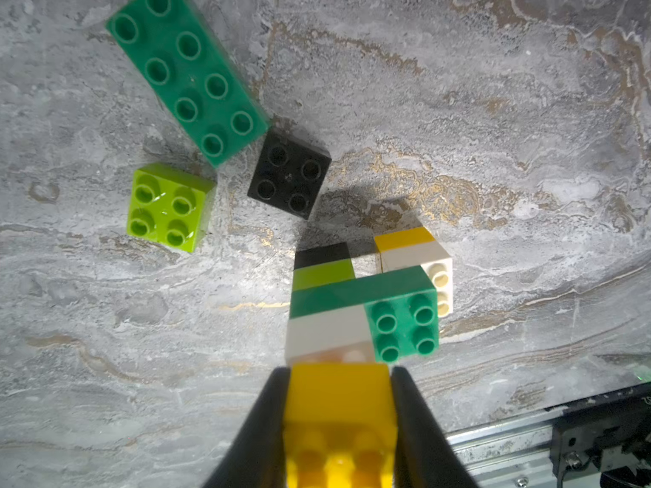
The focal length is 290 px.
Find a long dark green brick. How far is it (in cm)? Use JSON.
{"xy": [187, 71], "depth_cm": 11.8}
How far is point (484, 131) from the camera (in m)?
0.157
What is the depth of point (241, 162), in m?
0.151
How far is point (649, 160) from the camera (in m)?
0.172
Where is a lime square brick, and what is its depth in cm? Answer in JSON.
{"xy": [170, 207], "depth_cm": 13.5}
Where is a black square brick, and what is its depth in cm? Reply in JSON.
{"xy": [289, 173], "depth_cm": 13.7}
